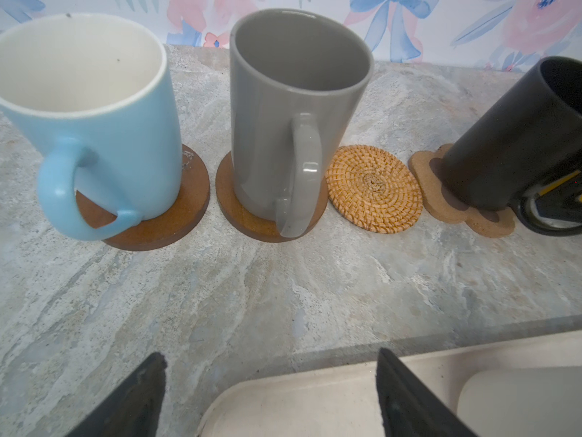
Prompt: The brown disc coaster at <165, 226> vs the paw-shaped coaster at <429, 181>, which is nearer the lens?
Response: the brown disc coaster

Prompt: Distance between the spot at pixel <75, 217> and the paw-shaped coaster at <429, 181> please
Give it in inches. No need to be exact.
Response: 12in

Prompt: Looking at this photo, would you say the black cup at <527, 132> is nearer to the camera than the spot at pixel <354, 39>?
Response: no

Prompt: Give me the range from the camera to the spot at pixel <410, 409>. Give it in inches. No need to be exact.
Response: 3in

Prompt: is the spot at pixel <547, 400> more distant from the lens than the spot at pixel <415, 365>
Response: no

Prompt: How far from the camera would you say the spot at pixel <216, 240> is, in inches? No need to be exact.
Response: 8in

